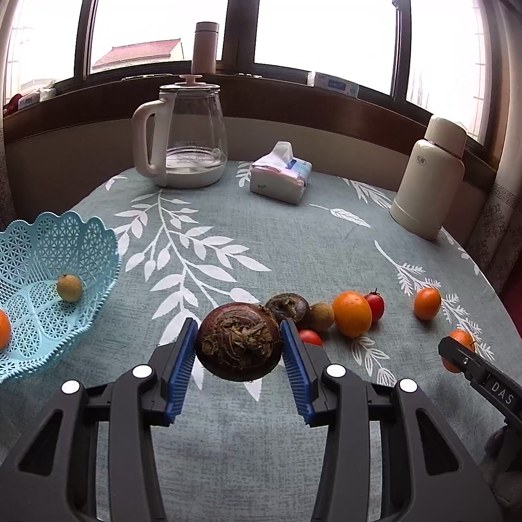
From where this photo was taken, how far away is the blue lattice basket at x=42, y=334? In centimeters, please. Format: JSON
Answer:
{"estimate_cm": 16.4}
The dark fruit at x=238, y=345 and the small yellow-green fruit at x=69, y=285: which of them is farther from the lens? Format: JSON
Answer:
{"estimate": "small yellow-green fruit"}
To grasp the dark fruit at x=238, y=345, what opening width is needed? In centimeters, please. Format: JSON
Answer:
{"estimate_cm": 3.8}
